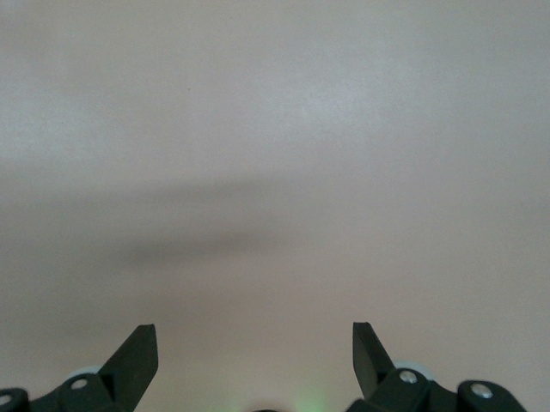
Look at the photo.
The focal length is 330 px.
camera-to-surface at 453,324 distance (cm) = 66.6
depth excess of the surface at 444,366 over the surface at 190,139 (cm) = 9.5
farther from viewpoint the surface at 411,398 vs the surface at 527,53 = surface at 527,53
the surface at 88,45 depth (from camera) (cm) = 55.9
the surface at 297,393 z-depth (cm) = 70.2
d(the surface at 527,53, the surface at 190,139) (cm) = 59.4
